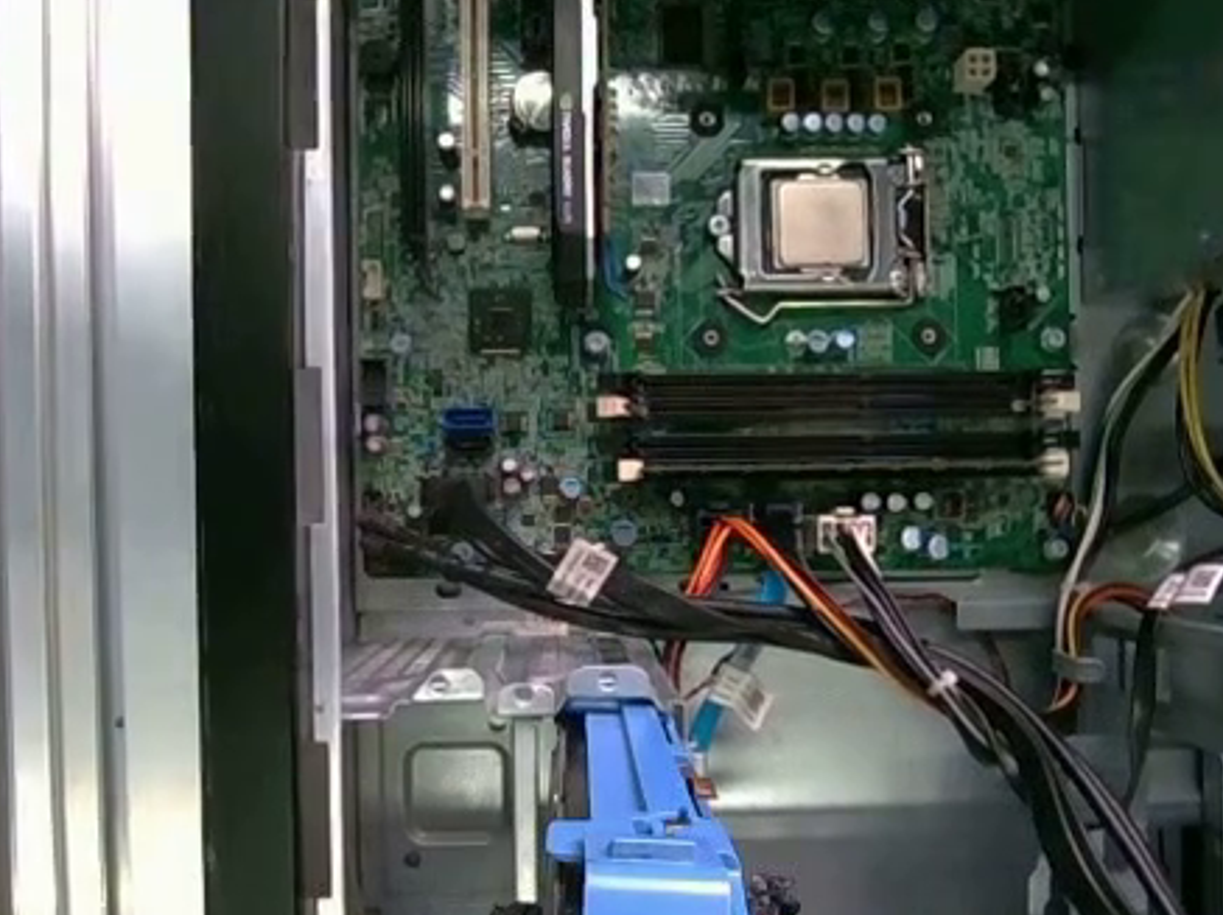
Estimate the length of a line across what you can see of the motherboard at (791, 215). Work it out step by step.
Actual span ~ 24.3 cm
Edge pixels: (353, 220), (1064, 212)
Apparent span = sqrt((1064 - 353)**2 + (220 - 212)**2) = 711 px
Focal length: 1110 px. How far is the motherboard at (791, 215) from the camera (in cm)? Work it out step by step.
Depth = focal length * actual span / apparent span = 1110 * 24.3 / 711 = 37.9 cm
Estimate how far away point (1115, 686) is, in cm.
34.8
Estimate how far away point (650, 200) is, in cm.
37.5
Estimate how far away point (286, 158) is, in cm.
22.0
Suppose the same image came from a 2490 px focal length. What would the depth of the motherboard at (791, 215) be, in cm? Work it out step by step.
Depth = focal length * actual span / apparent span = 2490 * 24.3 / 711 = 85.1 cm
